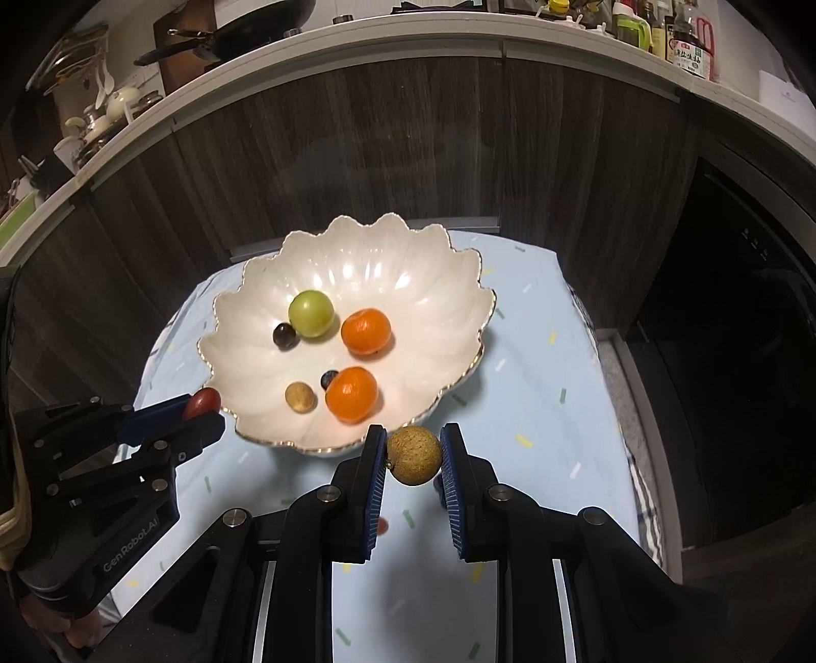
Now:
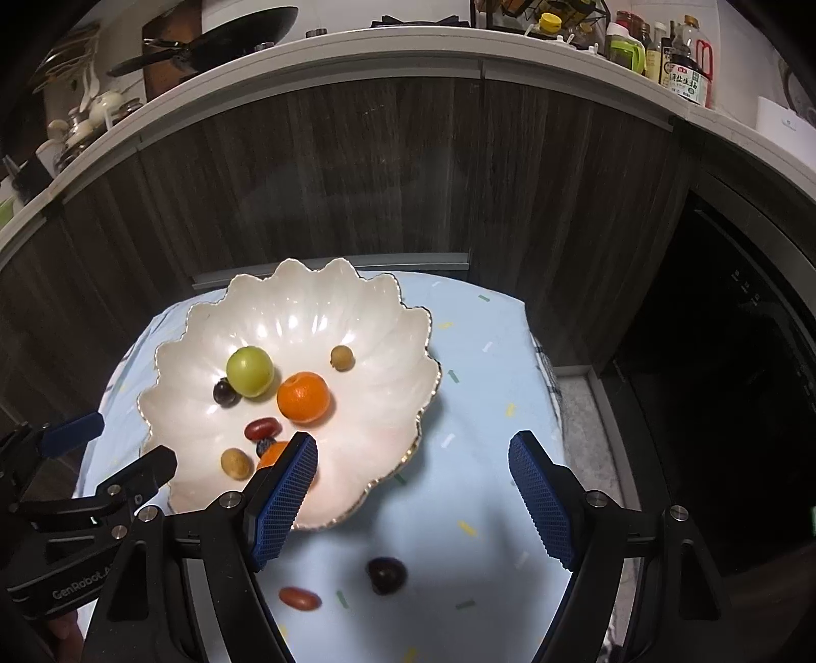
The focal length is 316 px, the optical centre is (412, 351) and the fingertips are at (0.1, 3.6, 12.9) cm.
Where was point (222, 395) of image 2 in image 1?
[281, 338]
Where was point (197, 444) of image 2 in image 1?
[259, 383]
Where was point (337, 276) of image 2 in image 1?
[389, 229]
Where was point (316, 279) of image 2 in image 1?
[368, 232]
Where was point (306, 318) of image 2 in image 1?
[359, 267]
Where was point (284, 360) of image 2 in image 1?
[340, 306]
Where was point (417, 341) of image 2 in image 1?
[469, 278]
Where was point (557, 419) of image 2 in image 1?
[594, 348]
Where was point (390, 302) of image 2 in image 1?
[441, 248]
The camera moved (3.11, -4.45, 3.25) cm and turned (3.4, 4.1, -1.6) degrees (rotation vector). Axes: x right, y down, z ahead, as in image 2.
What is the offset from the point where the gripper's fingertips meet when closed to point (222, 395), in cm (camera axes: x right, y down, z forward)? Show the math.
Match in image 1: (281, 338)
Lens distortion: too large to triangulate
Depth ≈ 26.8 cm
Right of the camera ≈ -18.8 cm
Down from the camera ≈ 4.3 cm
From the fingertips = (right, down, depth) - fingertips = (-18.8, 4.3, 26.8) - (0.1, 3.6, 12.9) = (-18.9, 0.7, 13.9) cm
Would closing now pinch that exact spot? no
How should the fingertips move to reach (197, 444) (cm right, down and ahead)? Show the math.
Match in image 1: (259, 383)
Lens distortion: too large to triangulate
Depth ≈ 24.2 cm
Right of the camera ≈ -20.7 cm
Down from the camera ≈ 9.0 cm
From the fingertips = (right, down, depth) - fingertips = (-20.7, 9.0, 24.2) - (0.1, 3.6, 12.9) = (-20.8, 5.4, 11.3) cm
Would closing now pinch that exact spot? no
